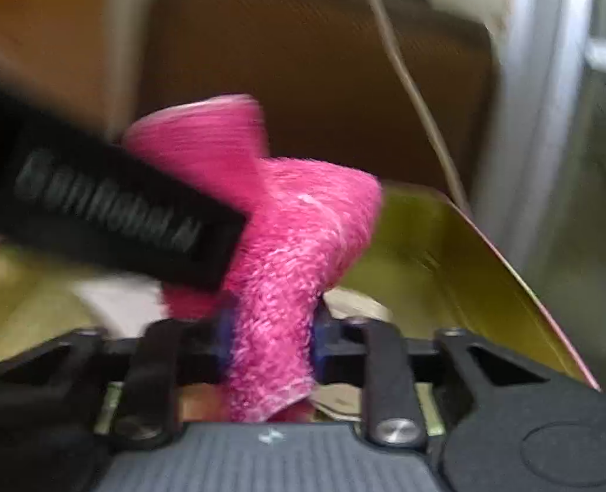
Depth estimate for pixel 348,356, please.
Roughly 0.096 m.

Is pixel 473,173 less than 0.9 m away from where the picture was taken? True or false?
True.

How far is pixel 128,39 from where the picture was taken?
0.363 m, roughly.

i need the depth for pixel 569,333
0.372 m from the camera.

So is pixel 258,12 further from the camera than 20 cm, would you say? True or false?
True.

